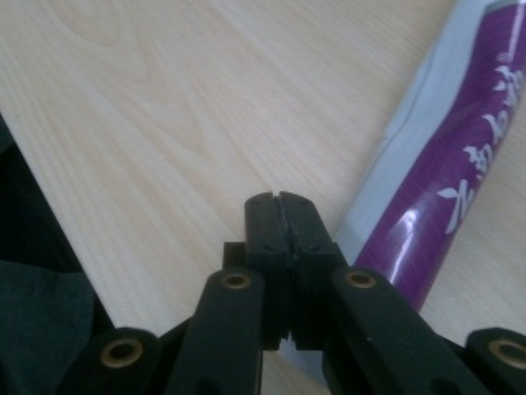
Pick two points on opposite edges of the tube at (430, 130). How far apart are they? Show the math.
Physical size ≈ 3.6 cm
Edges: (396, 113), (492, 161)
Size in pixels = √((492 - 396)² + (161 - 113)²) = 107 px
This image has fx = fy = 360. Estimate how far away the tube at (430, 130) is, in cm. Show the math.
Depth = focal length × physical size / size in pixels = 360 × 3.6 / 107 = 12.1 cm
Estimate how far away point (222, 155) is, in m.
0.14
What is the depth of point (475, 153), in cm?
11.5
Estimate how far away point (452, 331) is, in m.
0.11
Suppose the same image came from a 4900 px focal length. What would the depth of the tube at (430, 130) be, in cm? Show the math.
Depth = focal length × physical size / size in pixels = 4900 × 3.6 / 107 = 164.9 cm
